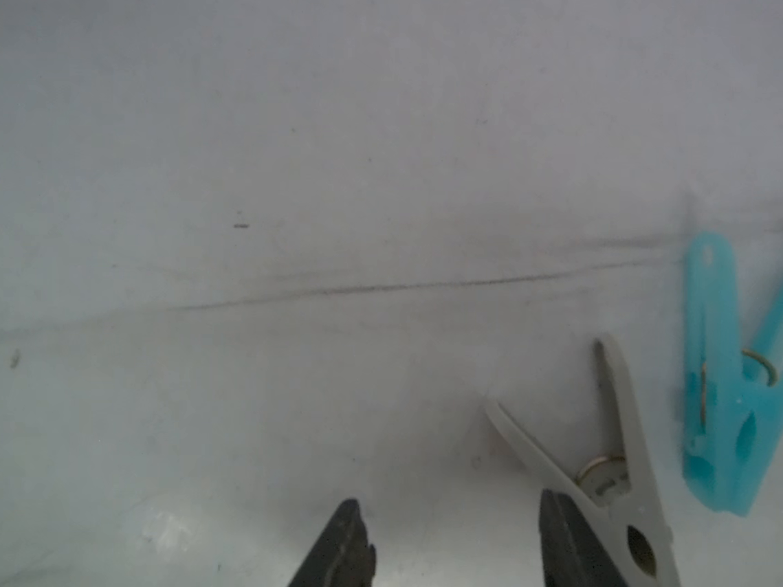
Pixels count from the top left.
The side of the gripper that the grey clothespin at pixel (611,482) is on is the right.
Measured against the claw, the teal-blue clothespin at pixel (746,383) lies right.
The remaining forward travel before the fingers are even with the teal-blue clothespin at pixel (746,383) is 2.3 cm.
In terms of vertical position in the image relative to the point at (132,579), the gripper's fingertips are further up.
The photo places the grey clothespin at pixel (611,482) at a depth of 10.9 cm.
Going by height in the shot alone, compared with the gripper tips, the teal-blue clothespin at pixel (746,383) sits higher.
